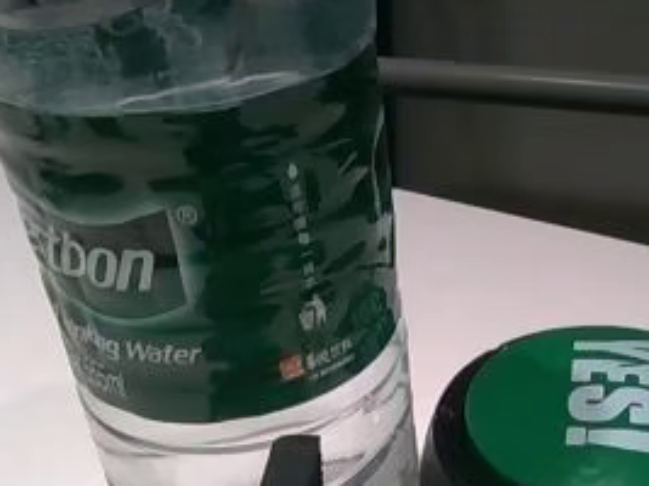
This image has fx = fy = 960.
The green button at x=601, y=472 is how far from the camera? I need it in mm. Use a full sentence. The green button at x=601, y=472 lies at roughly 191 millimeters from the camera.
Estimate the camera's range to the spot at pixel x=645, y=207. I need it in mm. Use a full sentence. The photo places the spot at pixel x=645, y=207 at a depth of 846 millimeters.
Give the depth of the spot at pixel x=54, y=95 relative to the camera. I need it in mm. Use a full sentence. From the lens, the spot at pixel x=54, y=95 is about 121 millimeters away.
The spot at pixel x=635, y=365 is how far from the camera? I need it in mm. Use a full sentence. The distance from the camera to the spot at pixel x=635, y=365 is 219 millimeters.
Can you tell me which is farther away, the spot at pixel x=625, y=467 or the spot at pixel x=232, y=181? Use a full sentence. When the spot at pixel x=625, y=467 and the spot at pixel x=232, y=181 are compared by camera distance, the farther is the spot at pixel x=625, y=467.
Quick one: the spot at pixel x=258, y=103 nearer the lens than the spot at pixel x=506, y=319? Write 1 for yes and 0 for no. 1
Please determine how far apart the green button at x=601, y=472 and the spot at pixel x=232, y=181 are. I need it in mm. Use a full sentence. The green button at x=601, y=472 and the spot at pixel x=232, y=181 are 108 millimeters apart.
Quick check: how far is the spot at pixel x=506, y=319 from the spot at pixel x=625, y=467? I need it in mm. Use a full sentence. The estimated distance from the spot at pixel x=625, y=467 to the spot at pixel x=506, y=319 is 126 millimeters.
